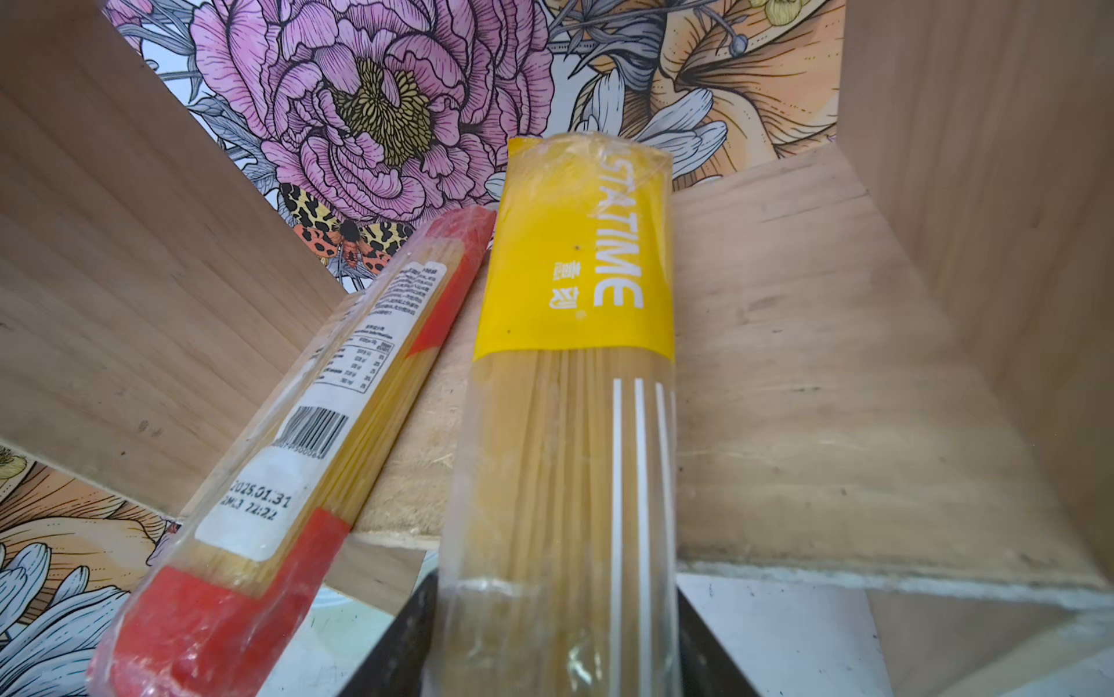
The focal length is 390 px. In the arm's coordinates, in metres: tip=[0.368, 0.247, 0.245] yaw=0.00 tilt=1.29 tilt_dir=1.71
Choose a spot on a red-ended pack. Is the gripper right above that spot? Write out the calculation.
Red-ended pack: at (289, 471)
Where the gripper would land: (541, 592)
Error right in the image ≈ -0.108 m
Error up in the image ≈ 0.054 m
Image right, in the arm's axes = (cos(yaw), sin(yaw)) = (cos(0.00), sin(0.00)) = (1.000, 0.000)
Image up, in the arm's axes = (-sin(yaw), cos(yaw)) = (0.000, 1.000)
Move = error right × image right + error up × image up = -0.108 × (1.000, 0.000) + 0.054 × (0.000, 1.000) = (-0.108, 0.054) m
Target = tip + move = (0.368, 0.247) + (-0.108, 0.054) = (0.260, 0.301) m
Distance to move = √((-0.108)² + 0.054²) = 0.121 m
Lined up (within 0.02 m)? 0.121 ≥ 0.02, so no
